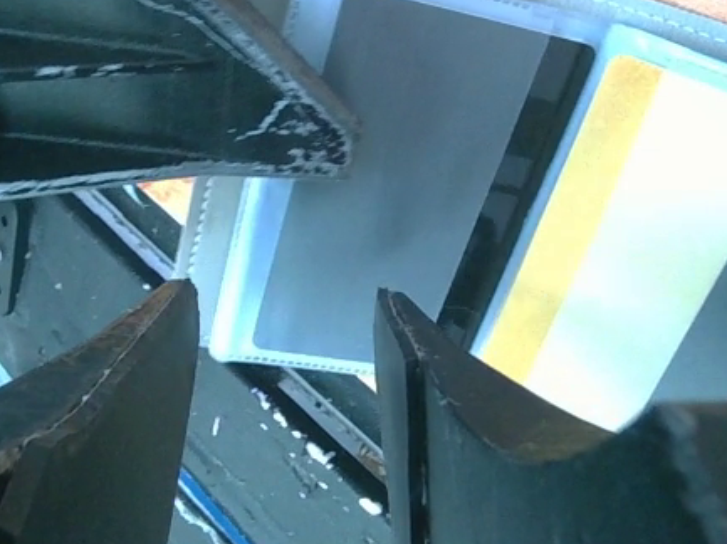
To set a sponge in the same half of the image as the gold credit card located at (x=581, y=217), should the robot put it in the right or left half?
right
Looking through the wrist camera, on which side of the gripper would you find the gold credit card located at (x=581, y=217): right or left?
right
